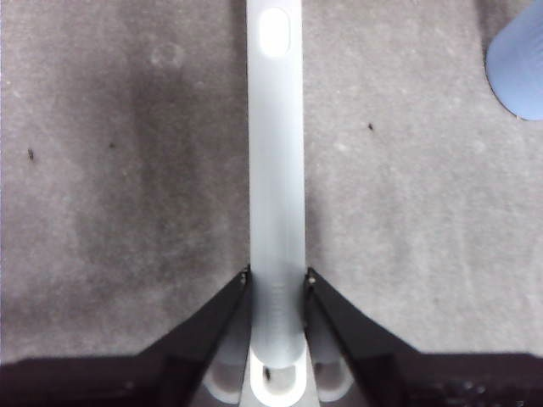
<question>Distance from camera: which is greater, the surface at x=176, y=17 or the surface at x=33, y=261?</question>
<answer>The surface at x=176, y=17</answer>
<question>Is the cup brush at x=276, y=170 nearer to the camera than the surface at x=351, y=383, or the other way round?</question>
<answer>The surface at x=351, y=383</answer>
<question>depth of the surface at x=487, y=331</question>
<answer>19.0 cm</answer>
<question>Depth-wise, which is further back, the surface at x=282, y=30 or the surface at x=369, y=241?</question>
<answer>The surface at x=369, y=241</answer>
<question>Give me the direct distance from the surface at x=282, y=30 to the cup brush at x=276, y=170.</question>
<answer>4.3 cm</answer>
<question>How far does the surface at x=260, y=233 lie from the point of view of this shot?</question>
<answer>12.1 cm</answer>
